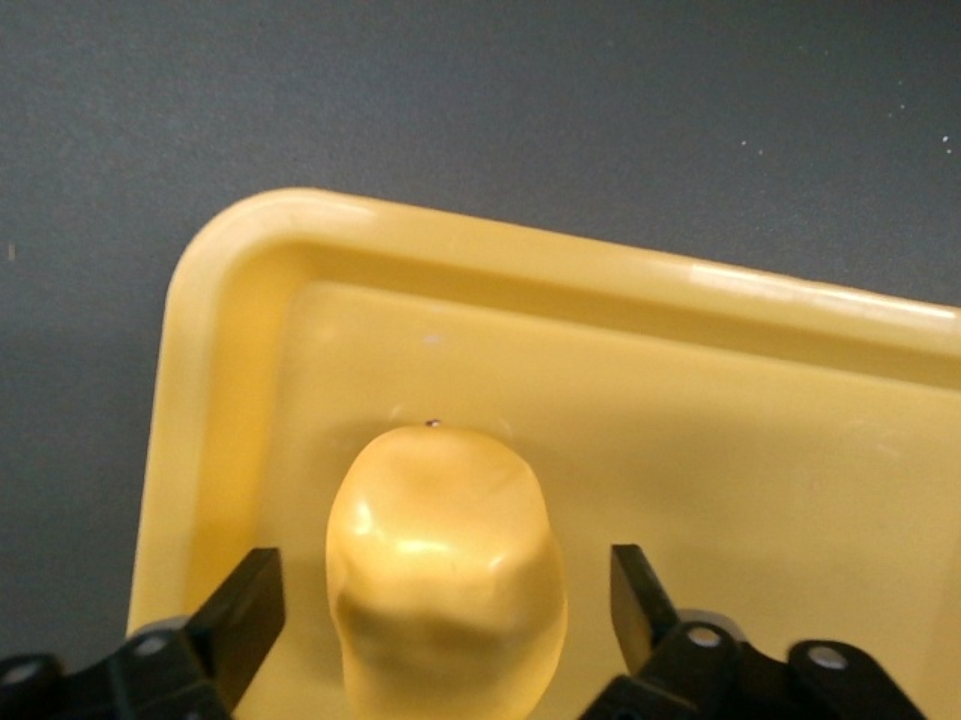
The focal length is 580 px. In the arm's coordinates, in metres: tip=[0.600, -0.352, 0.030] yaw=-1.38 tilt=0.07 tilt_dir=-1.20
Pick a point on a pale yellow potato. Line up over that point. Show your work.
Pale yellow potato: pixel (446, 576)
Spot straight below the gripper: (448, 586)
Error right in the image ≈ -0.001 m
Error up in the image ≈ 0.010 m
Image right, in the arm's axes = (cos(yaw), sin(yaw)) = (cos(-1.38), sin(-1.38)) = (0.190, -0.982)
Image up, in the arm's axes = (-sin(yaw), cos(yaw)) = (0.982, 0.190)
Move = error right · image right + error up · image up = -0.001 · (0.190, -0.982) + 0.010 · (0.982, 0.190) = (0.010, 0.003) m
Goal = tip + move = (0.600, -0.352) + (0.010, 0.003) = (0.610, -0.349) m
Distance to move = √(0.010² + 0.003²) = 0.010 m
Lined up already (within 0.02 m)? 0.010 < 0.02, so yes
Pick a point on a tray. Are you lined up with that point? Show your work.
Tray: pixel (451, 242)
Spot straight below the gripper: (448, 586)
Error right in the image ≈ 0.003 m
Error up in the image ≈ 0.098 m
Image right, in the arm's axes = (cos(yaw), sin(yaw)) = (cos(-1.38), sin(-1.38)) = (0.190, -0.982)
Image up, in the arm's axes = (-sin(yaw), cos(yaw)) = (0.982, 0.190)
Move = error right · image right + error up · image up = 0.003 · (0.190, -0.982) + 0.098 · (0.982, 0.190) = (0.097, 0.016) m
Goal = tip + move = (0.600, -0.352) + (0.097, 0.016) = (0.697, -0.336) m
Distance to move = √(0.097² + 0.016²) = 0.098 m
Lined up (within 0.02 m)? 0.098 ≥ 0.02, so no
